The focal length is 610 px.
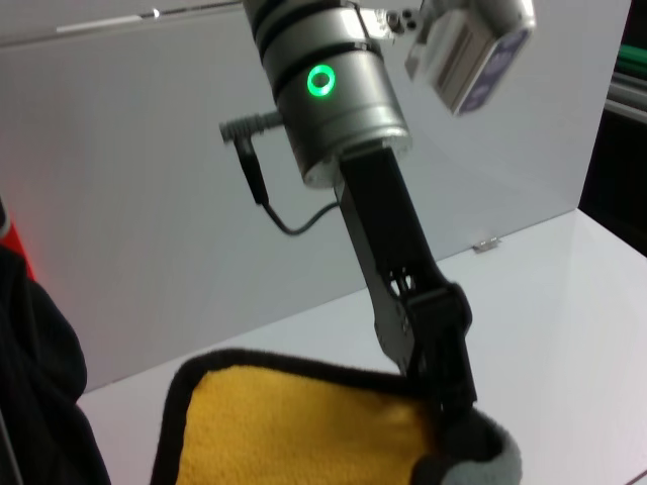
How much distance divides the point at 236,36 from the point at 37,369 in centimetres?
36.6

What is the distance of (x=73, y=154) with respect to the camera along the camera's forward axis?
0.596 meters

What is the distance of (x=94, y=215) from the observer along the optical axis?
63.8cm

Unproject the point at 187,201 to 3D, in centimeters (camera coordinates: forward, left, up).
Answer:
(67.7, 15.7, 4.7)

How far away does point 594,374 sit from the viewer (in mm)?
768

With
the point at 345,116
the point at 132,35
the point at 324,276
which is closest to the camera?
the point at 345,116

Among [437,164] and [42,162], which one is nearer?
[42,162]

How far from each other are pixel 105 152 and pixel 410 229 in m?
0.453

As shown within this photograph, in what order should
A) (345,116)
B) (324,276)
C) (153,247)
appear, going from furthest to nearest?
1. (324,276)
2. (153,247)
3. (345,116)

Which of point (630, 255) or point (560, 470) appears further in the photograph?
point (630, 255)

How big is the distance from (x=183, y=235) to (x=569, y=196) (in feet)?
2.025

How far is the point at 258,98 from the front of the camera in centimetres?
64.9

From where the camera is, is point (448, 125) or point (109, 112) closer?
point (109, 112)

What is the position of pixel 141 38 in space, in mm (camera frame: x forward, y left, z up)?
(572, 175, 191)

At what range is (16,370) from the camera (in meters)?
0.371

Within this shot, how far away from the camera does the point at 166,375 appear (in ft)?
2.558

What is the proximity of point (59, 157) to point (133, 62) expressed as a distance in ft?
0.381

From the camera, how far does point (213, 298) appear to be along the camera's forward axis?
765 millimetres

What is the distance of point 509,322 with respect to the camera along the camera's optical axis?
0.828m

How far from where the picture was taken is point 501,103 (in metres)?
0.801

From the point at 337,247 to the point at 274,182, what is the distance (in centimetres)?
14.5

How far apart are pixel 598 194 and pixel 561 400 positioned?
190.5 centimetres

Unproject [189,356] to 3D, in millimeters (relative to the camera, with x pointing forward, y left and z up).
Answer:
(796, 182, -145)
